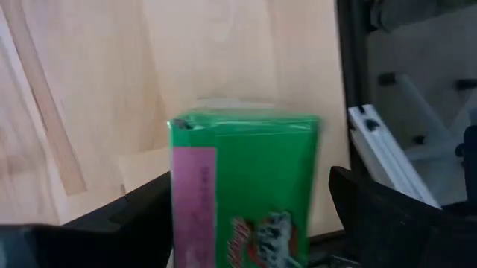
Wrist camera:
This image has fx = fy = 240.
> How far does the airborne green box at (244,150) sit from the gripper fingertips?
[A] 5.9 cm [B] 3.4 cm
[B] 3.4 cm
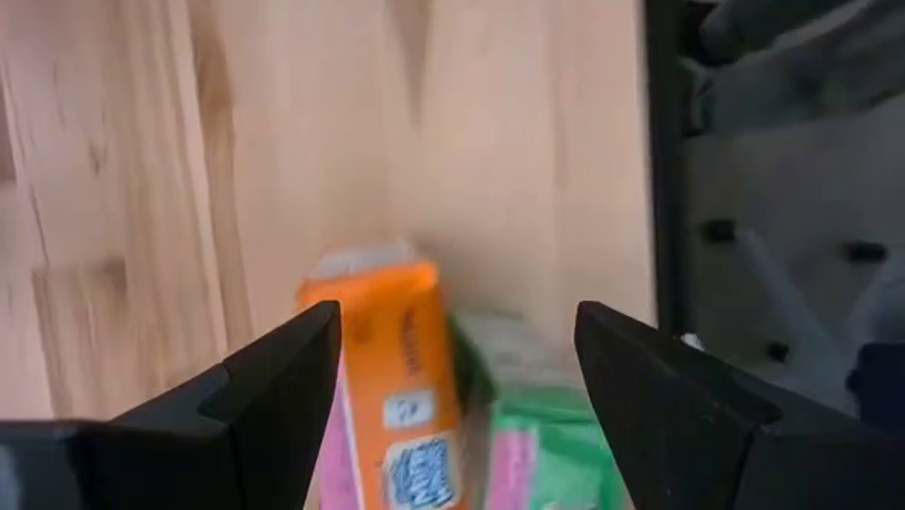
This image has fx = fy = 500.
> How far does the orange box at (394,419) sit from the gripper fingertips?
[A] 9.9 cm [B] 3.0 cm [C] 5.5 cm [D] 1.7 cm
[C] 5.5 cm
